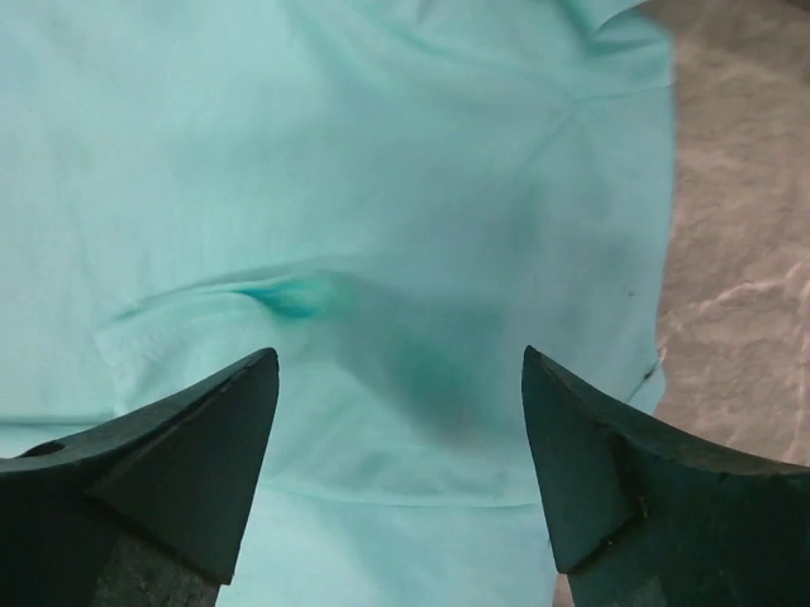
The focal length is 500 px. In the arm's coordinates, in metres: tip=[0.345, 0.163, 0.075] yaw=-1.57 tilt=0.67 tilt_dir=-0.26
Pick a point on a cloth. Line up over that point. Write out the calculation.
Cloth: at (395, 192)
Spot straight below the gripper: (373, 311)
Offset right in the image ≈ 0.010 m
Offset up in the image ≈ 0.048 m
Image right, in the arm's axes = (cos(yaw), sin(yaw)) = (cos(-1.57), sin(-1.57)) = (0.001, -1.000)
Image up, in the arm's axes = (-sin(yaw), cos(yaw)) = (1.000, 0.001)
Move = offset right · image right + offset up · image up = 0.010 · (0.001, -1.000) + 0.048 · (1.000, 0.001) = (0.048, -0.010) m
New position = tip + move = (0.345, 0.163) + (0.048, -0.010) = (0.393, 0.153) m
Distance to move = √(0.048² + (-0.010)²) = 0.049 m
Lined up before the move (within 0.02 m)? 0.049 ≥ 0.02, so no
